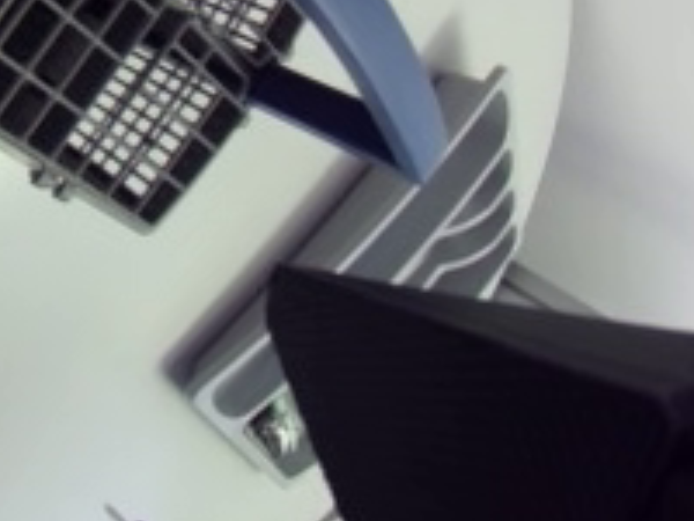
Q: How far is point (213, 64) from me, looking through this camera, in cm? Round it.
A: 28 centimetres.
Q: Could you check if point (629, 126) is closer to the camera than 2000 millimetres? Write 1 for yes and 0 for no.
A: 1
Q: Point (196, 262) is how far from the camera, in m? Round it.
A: 0.52 metres.
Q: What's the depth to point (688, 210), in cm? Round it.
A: 108 centimetres.
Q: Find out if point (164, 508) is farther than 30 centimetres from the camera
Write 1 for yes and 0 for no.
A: 1
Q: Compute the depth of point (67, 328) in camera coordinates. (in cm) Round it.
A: 46 centimetres.
